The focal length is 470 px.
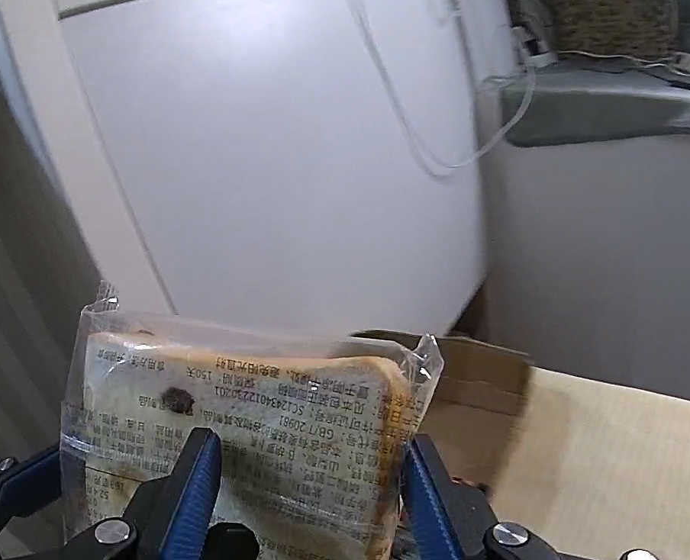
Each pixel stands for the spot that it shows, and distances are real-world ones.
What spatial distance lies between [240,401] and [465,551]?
6.2 cm

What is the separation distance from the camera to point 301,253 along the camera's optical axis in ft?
1.37

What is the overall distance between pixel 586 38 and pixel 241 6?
110.0 centimetres

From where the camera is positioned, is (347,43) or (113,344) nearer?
(113,344)

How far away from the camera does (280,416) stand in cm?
10.3

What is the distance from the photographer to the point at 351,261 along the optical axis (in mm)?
480

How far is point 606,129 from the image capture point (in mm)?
598

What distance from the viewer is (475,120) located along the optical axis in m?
0.72

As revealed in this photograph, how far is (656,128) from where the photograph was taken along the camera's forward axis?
1.799 feet

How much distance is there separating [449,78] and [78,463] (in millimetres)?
662

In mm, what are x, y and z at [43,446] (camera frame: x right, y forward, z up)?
(-270, 341, -146)

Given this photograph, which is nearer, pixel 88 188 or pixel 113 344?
pixel 113 344

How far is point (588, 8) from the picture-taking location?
3.231 feet

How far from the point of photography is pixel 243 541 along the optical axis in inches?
3.74

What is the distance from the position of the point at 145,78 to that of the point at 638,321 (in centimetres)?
80.0

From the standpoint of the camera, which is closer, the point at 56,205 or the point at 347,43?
the point at 56,205

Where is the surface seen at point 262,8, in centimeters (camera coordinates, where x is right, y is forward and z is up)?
(-6.4, 34.4, 23.0)
